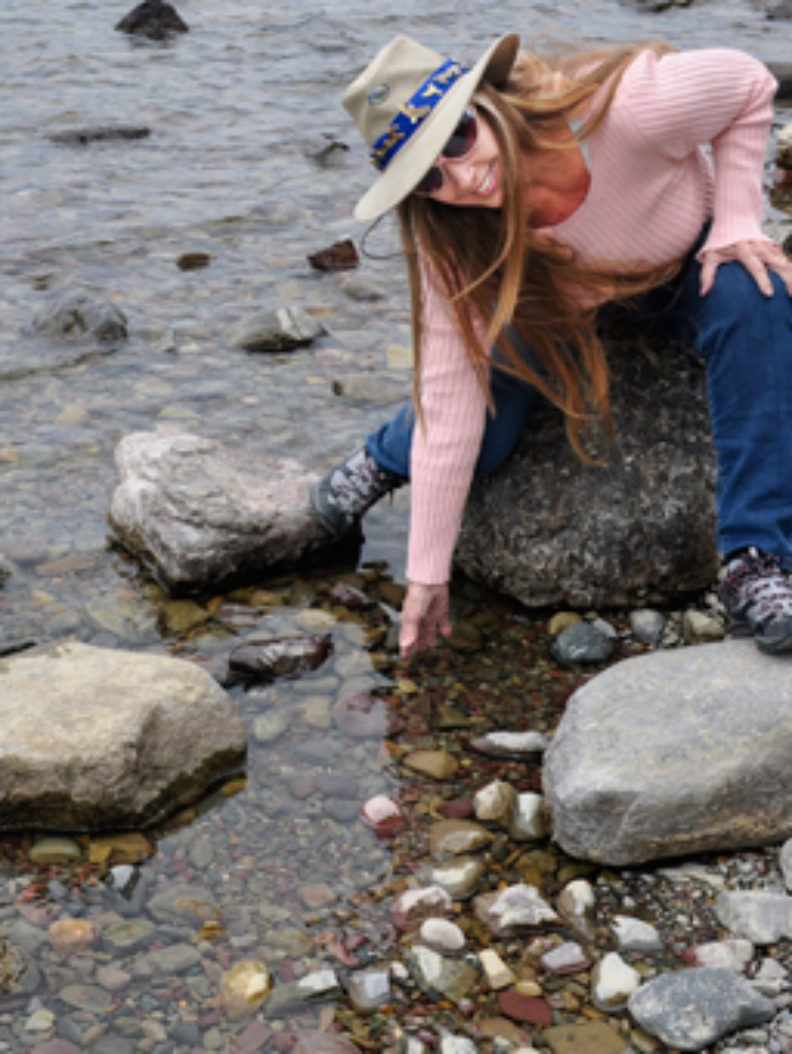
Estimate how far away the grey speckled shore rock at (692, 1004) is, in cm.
309.6
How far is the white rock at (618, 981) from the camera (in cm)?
324.0
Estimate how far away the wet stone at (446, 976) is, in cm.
334.0
